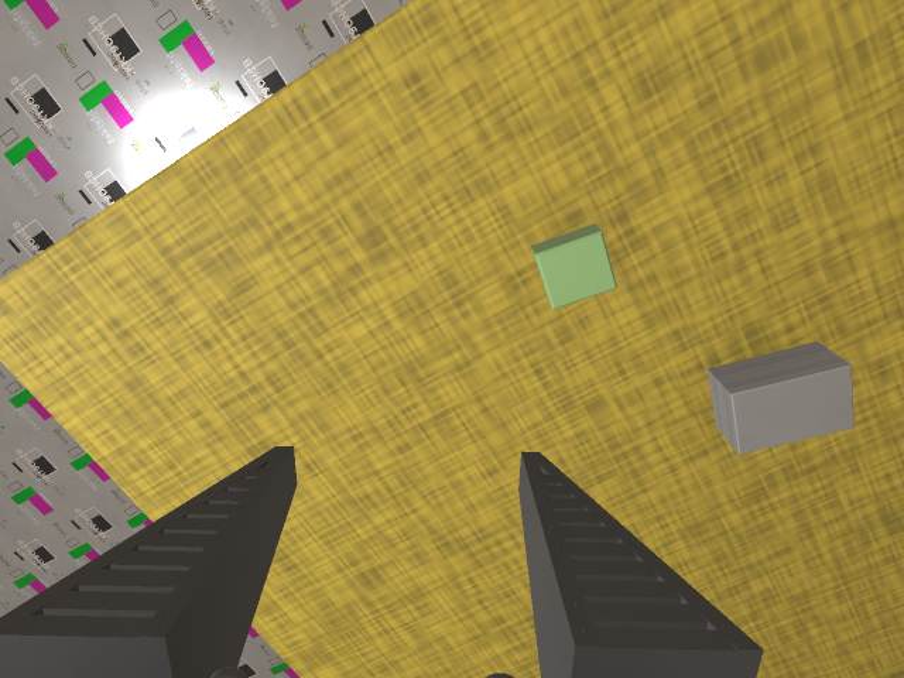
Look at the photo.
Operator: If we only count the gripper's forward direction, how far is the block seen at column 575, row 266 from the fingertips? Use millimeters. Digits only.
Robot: 232
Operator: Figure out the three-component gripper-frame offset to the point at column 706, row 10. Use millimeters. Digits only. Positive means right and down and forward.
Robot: (+151, -132, +254)
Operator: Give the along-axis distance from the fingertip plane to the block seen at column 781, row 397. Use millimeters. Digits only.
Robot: 218
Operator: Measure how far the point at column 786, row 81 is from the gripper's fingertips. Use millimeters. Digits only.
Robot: 339
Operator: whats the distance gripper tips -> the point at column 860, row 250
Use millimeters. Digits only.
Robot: 373
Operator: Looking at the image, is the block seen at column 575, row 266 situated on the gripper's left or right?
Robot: right
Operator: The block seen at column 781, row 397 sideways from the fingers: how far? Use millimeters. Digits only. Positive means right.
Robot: +218
